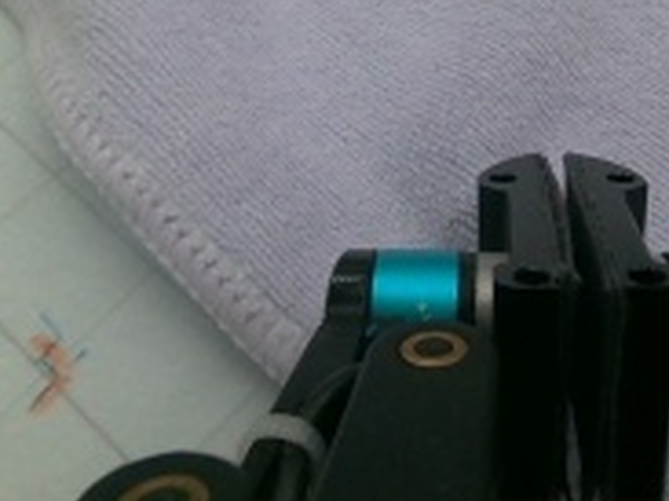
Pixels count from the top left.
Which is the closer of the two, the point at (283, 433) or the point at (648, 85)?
The point at (283, 433).
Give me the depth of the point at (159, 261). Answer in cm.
~12.1 cm.
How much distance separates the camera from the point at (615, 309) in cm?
~7.1 cm.
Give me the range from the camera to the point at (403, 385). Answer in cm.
~6.6 cm.
